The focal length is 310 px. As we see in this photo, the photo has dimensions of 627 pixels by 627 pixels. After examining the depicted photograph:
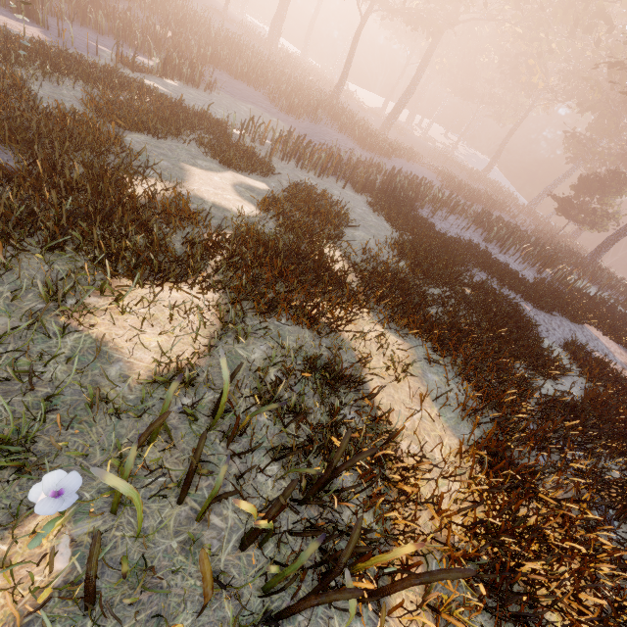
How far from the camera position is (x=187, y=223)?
6188 millimetres

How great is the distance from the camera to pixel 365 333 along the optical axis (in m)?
5.58

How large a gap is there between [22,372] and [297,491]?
2.91 metres

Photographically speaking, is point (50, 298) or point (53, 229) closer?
point (50, 298)

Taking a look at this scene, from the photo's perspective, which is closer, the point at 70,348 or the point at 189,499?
the point at 189,499

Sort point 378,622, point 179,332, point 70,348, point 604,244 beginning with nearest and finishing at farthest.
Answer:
point 378,622, point 70,348, point 179,332, point 604,244

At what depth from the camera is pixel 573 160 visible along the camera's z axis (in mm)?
43344

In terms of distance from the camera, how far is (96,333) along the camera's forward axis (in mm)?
3693

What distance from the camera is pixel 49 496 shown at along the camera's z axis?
2.12 m

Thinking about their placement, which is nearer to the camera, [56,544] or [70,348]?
[56,544]

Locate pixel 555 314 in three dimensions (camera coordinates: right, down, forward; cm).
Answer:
(992, 6, 1282)

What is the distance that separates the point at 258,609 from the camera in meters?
2.49

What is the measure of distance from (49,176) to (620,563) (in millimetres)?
10317

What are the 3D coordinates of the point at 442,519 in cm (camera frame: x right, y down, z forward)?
(147, 235, 357)

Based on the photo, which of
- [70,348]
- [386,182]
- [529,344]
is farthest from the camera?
[386,182]

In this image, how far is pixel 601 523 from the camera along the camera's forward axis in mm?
4613

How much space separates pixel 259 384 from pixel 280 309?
147 centimetres

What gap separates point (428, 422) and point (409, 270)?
5.13 meters

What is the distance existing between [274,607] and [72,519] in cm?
174

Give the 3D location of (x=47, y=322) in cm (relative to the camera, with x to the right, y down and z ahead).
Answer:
(-300, 11, 354)

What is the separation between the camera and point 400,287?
7.68 metres

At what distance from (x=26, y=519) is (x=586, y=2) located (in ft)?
143

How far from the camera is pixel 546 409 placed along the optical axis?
249 inches
